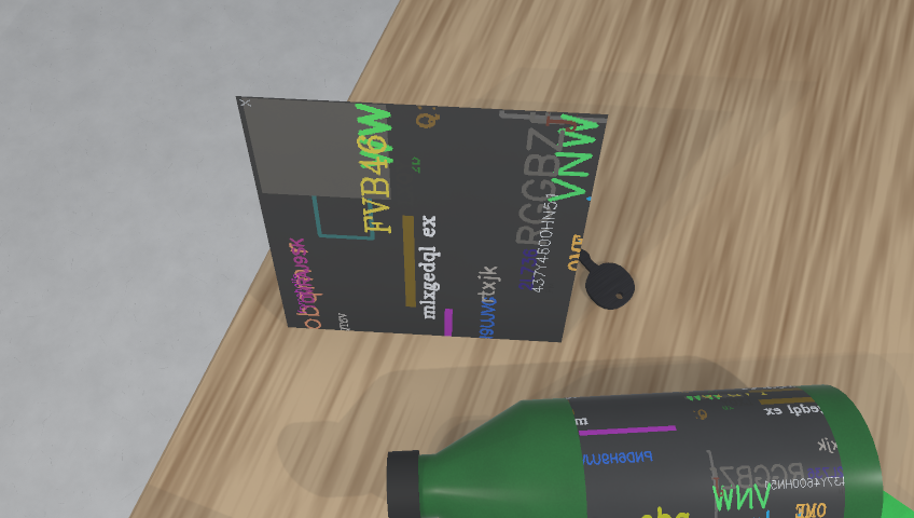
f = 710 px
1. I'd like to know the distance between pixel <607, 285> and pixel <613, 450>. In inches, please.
About 4.5 inches
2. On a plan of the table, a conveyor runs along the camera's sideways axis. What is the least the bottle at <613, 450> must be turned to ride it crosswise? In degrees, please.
About 87°
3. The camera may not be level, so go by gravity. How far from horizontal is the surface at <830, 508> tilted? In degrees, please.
About 36°
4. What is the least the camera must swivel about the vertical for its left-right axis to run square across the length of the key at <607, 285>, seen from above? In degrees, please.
About 37°
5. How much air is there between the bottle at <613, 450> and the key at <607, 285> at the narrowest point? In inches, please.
About 2.3 inches
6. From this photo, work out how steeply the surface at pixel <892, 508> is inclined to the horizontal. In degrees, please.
About 14°
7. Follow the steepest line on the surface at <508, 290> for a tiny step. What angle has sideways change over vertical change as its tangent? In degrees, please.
About 22°
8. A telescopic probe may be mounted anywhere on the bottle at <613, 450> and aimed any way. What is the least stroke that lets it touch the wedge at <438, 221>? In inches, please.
About 1.7 inches
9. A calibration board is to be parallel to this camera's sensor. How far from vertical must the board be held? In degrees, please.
About 67°
